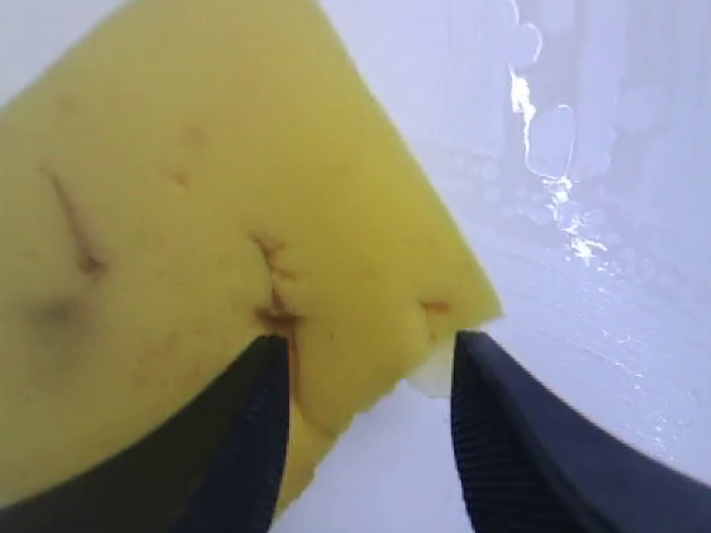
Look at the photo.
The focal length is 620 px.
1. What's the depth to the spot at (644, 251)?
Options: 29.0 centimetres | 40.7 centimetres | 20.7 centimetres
20.7 centimetres
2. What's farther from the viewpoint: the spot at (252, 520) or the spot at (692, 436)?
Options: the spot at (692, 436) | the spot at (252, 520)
the spot at (692, 436)
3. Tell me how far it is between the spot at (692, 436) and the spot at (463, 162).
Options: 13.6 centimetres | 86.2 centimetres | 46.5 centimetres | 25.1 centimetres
13.6 centimetres
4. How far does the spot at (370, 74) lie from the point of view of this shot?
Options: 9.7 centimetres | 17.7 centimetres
17.7 centimetres
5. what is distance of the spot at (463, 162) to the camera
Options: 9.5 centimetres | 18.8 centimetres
18.8 centimetres
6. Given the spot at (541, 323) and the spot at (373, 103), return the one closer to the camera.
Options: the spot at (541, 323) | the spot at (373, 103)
the spot at (373, 103)
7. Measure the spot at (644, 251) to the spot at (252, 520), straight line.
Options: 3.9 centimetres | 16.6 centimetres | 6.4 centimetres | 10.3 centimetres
16.6 centimetres
